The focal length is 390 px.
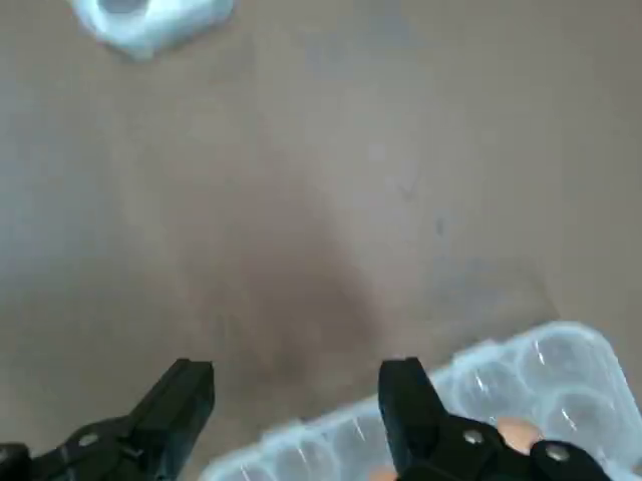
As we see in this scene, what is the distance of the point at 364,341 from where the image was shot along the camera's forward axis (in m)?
0.296

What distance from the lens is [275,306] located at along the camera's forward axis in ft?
0.974

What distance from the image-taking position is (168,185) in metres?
0.294

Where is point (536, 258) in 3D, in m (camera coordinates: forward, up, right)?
(0.286, -0.010, 0.157)

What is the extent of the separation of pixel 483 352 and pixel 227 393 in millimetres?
193

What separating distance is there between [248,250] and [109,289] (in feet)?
0.376

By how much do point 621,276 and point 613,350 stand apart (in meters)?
0.056

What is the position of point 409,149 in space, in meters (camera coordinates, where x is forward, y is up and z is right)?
(0.284, 0.070, 0.063)

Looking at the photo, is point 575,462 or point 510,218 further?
point 510,218

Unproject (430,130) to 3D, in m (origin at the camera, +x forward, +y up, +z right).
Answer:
(0.282, 0.083, 0.078)

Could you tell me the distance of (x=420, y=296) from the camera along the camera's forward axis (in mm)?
292

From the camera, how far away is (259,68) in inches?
11.18

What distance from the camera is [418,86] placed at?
0.280 m

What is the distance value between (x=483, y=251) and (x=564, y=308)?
0.246 ft

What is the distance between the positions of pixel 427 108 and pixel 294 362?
21.5 centimetres

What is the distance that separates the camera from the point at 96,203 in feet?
0.974

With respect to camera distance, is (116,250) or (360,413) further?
(116,250)

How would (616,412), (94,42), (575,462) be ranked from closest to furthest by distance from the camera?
(575,462) < (616,412) < (94,42)

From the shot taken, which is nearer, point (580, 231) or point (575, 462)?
point (575, 462)

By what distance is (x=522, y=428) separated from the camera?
267mm

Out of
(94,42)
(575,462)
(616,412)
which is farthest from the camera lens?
(94,42)

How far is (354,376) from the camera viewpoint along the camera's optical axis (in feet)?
0.978

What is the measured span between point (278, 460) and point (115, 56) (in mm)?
324
